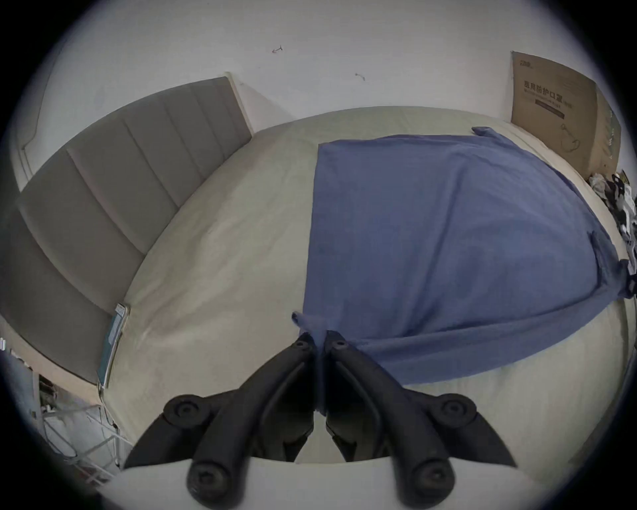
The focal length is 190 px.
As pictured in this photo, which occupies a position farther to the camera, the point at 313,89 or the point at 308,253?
the point at 313,89

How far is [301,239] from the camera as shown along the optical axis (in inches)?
8.34

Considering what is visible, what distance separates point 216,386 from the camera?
0.12m

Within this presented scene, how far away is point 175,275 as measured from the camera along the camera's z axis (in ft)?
0.76

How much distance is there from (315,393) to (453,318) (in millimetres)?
121

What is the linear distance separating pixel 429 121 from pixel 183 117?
2.509ft

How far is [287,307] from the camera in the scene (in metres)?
0.16

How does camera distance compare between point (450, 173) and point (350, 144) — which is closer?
point (450, 173)

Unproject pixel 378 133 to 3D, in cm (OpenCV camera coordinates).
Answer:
(14.7, -30.5, 39.2)

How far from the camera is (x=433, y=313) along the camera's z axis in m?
0.13

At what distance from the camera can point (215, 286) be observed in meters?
0.20

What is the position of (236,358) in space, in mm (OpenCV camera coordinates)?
(-72, 89, 139)

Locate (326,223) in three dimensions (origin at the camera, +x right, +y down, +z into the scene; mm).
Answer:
(9, -38, 218)

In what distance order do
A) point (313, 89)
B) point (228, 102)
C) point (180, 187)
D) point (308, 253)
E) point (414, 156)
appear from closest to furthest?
point (308, 253) → point (414, 156) → point (180, 187) → point (228, 102) → point (313, 89)

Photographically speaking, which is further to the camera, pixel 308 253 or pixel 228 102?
pixel 228 102

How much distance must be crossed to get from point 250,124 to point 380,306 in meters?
1.05

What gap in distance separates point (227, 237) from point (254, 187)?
13.5cm

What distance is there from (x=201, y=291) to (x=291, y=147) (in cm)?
41.7

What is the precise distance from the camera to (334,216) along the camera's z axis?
0.730 ft

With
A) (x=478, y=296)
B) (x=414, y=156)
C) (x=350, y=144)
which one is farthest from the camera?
(x=350, y=144)

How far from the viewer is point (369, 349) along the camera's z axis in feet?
0.41

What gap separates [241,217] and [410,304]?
25.8cm

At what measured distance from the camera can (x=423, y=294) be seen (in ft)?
0.47
